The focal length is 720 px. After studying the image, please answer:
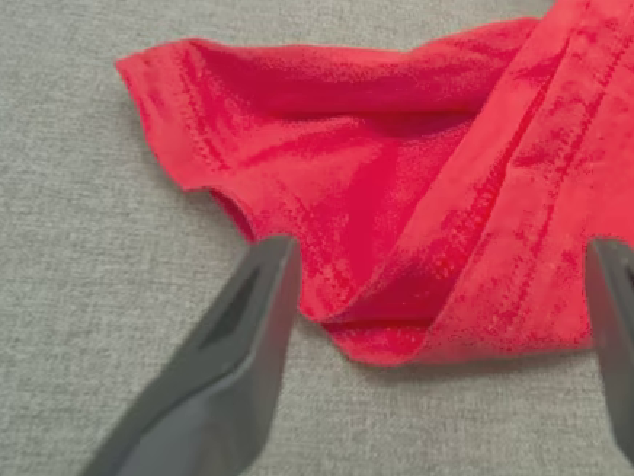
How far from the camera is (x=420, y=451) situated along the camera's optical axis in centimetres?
16.1

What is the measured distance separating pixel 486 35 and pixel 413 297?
9.7 cm

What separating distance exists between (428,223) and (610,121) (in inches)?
2.75

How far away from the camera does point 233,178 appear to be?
198 millimetres

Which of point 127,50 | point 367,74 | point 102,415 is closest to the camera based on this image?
point 102,415

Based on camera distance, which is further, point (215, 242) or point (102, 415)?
point (215, 242)

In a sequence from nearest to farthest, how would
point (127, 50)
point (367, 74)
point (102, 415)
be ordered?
point (102, 415), point (367, 74), point (127, 50)

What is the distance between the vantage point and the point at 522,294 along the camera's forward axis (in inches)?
6.94

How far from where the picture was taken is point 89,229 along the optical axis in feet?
0.625

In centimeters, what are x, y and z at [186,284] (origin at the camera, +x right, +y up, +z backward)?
(-3.1, -1.1, -18.3)

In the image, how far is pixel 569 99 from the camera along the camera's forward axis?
196 millimetres

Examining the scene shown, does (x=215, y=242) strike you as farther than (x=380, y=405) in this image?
Yes

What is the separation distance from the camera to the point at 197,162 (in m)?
0.201

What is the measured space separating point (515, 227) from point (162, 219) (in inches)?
3.68

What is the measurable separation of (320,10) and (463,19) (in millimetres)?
57

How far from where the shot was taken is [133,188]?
20.1 centimetres

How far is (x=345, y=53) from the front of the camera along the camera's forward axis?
0.214m

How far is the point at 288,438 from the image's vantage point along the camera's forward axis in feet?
0.529

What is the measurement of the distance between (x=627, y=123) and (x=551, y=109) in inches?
1.07

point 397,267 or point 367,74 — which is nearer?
point 397,267

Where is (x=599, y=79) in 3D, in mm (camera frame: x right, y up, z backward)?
(85, 48, -201)

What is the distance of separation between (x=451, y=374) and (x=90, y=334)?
8.6 cm

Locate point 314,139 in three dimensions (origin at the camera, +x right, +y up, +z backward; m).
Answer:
(0.000, 0.030, -0.211)
